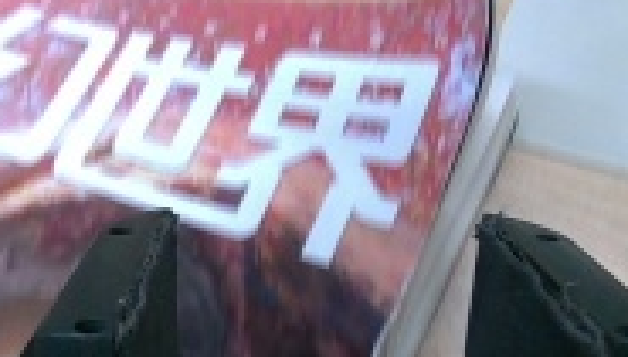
Pick the farther one: the spot at pixel (571, 304) or the magazine located at (56, 161).
magazine located at (56, 161)
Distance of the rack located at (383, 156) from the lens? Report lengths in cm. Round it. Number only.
not in frame
